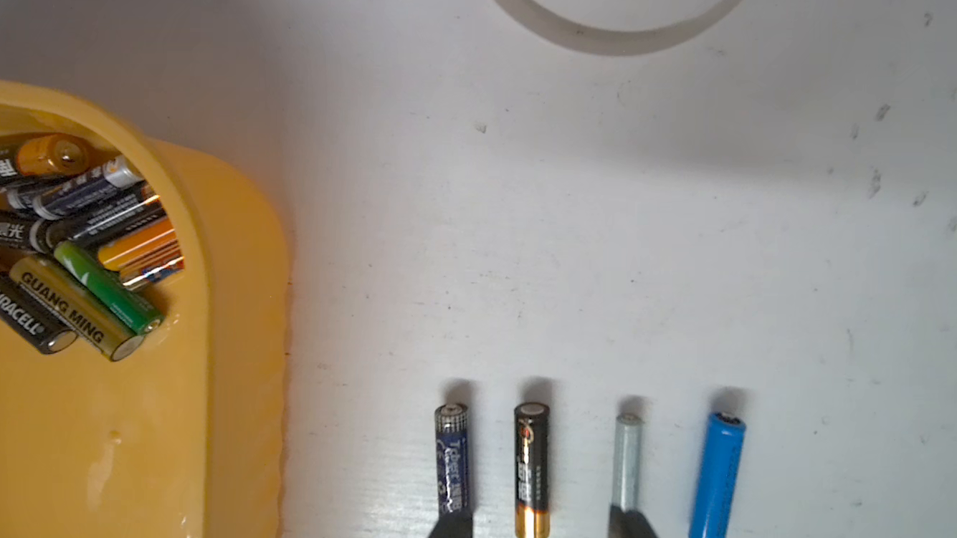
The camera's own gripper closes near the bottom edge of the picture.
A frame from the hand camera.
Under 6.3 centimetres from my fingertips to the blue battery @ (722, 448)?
No
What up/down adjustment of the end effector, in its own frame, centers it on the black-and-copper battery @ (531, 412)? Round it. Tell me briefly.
It's 4 centimetres down.
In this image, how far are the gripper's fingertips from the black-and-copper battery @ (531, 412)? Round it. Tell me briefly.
I'd put it at 9 centimetres.
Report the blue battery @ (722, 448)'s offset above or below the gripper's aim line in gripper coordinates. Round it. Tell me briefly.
It's 5 centimetres down in the gripper's frame.
